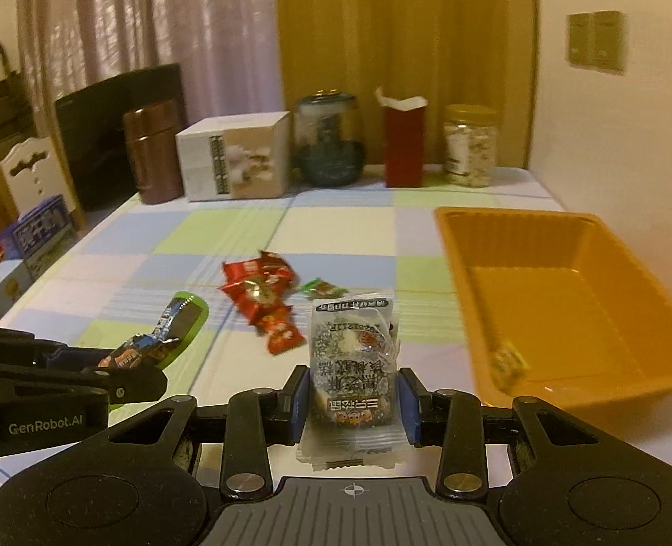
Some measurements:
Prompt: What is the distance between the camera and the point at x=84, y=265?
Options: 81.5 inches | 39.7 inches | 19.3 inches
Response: 19.3 inches

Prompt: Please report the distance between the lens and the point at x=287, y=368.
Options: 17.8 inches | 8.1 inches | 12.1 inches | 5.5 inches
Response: 12.1 inches

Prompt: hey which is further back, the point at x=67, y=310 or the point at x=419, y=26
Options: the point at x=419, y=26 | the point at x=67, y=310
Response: the point at x=419, y=26

